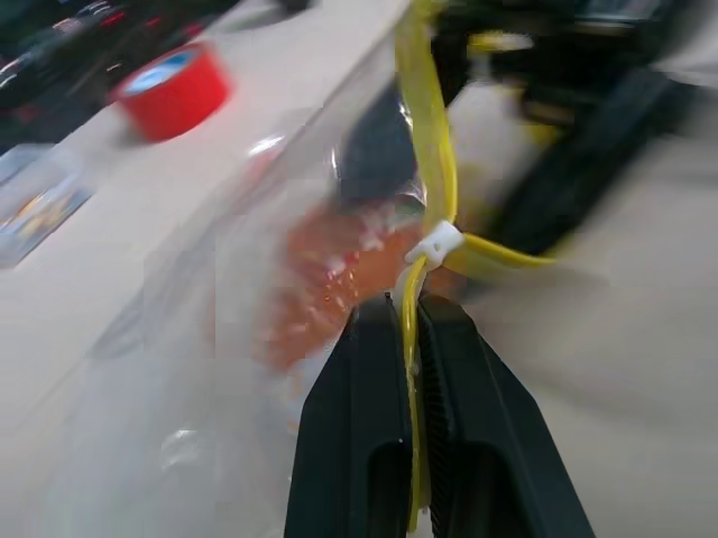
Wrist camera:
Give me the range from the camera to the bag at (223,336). Its depth is about 20.0 centimeters.
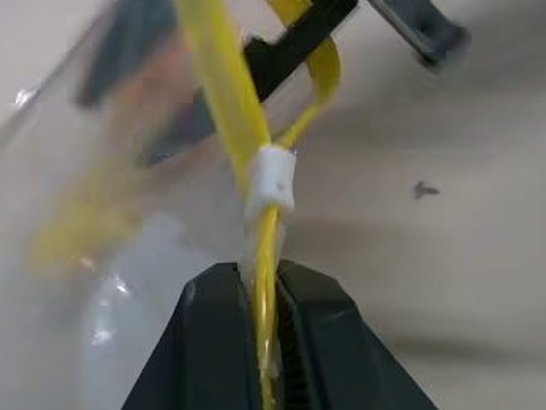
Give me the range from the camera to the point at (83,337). Its depth is about 21.1 centimeters.
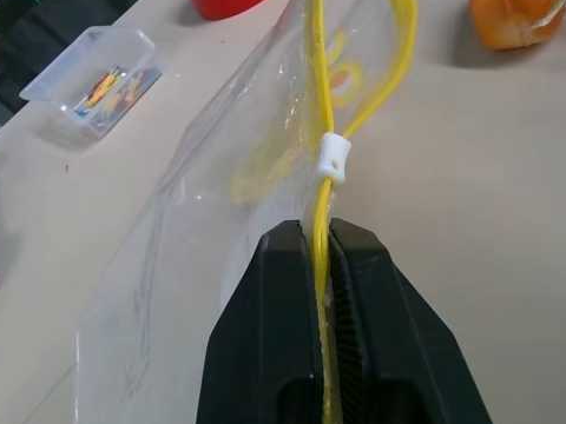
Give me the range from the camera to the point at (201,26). Its depth is about 44.0 centimeters.
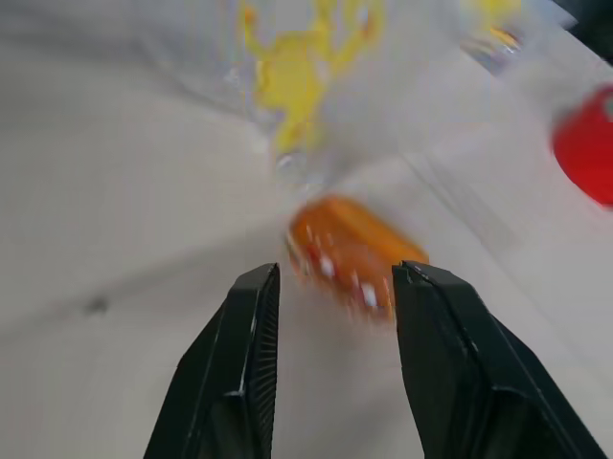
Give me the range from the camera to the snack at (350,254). Its depth is about 16.9 centimeters.
